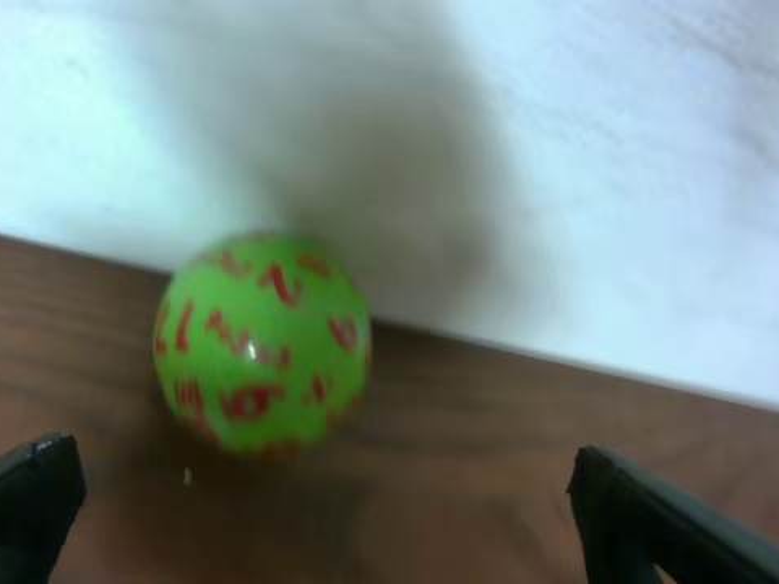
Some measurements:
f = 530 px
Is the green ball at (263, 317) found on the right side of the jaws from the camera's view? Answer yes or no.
no
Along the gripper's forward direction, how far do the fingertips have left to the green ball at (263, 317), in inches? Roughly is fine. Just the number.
2
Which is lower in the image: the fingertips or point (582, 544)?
point (582, 544)
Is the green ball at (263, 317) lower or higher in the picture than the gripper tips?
higher
